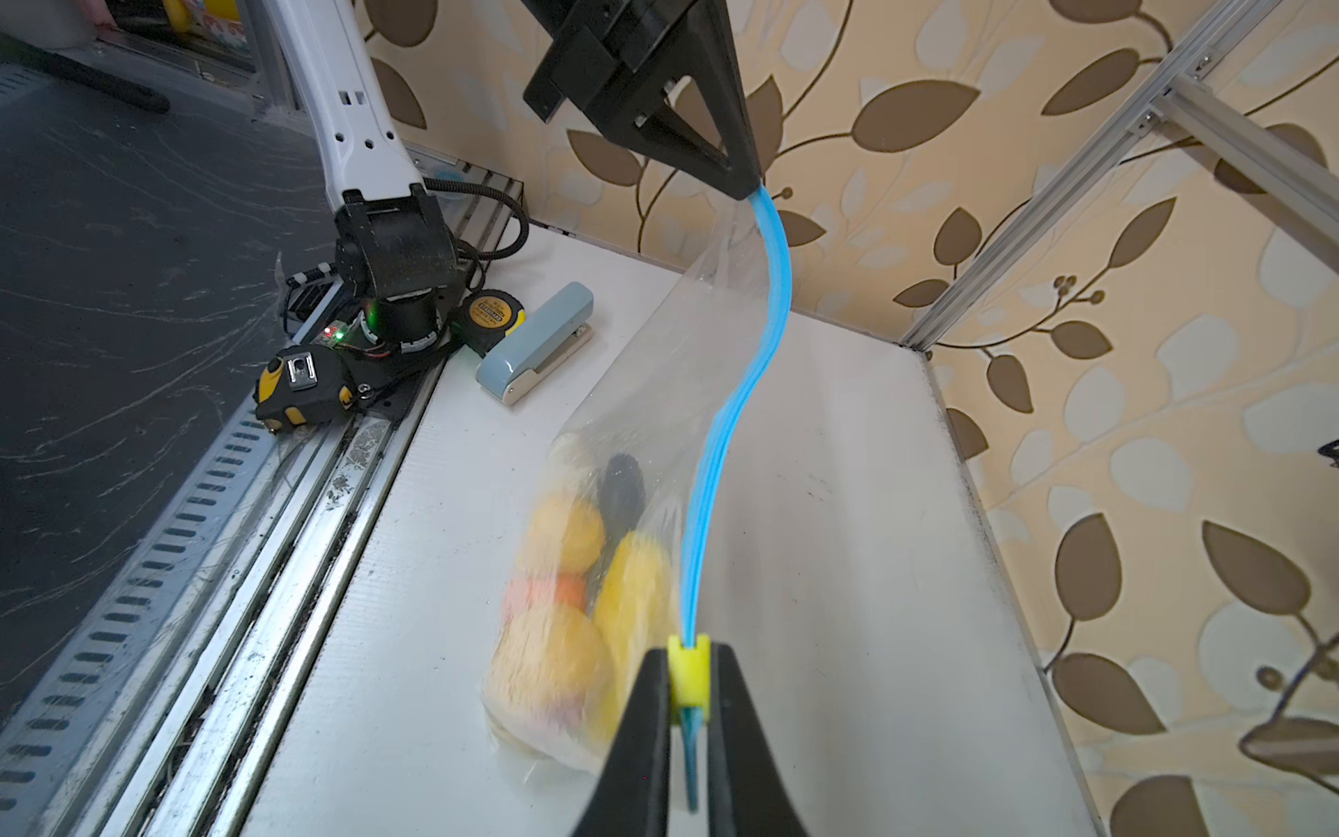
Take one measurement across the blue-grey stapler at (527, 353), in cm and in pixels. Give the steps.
Real span ≈ 15.0 cm
Opposite edges: (486, 389), (594, 296)
Span in pixels = sqrt((594 - 486)^2 + (389 - 296)^2) = 143 px
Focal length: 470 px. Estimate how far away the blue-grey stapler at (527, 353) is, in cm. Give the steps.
Distance from the camera = focal length * real span / span in pixels = 470 * 15.0 / 143 = 49.3 cm
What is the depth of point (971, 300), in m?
0.795
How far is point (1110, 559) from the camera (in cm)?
52.7
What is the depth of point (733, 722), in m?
0.073
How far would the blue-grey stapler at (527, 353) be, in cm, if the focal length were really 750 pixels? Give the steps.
Distance from the camera = focal length * real span / span in pixels = 750 * 15.0 / 143 = 78.7 cm
